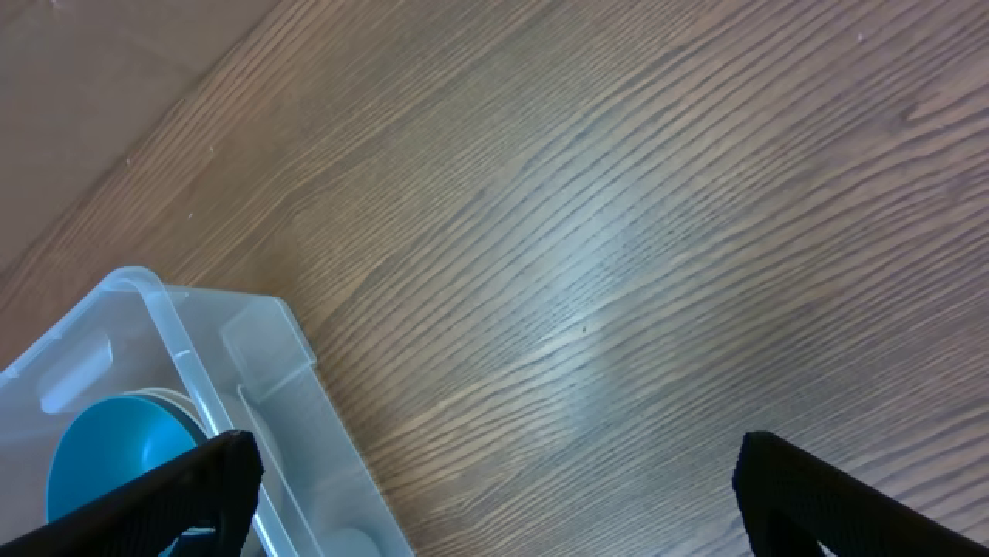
Is the container at (197,341) further left than the gripper is?
Answer: yep
How far past the fingertips, in the pointing direction, is the container at (197,341), in m?
Answer: about 0.195m
